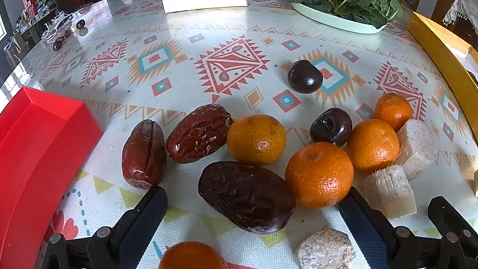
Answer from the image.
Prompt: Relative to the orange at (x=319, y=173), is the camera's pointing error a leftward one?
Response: yes

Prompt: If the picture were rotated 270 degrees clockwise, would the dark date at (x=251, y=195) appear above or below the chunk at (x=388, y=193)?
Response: below

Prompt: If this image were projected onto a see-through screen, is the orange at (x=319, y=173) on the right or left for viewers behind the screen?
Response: left

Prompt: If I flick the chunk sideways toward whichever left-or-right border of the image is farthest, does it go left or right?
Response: left

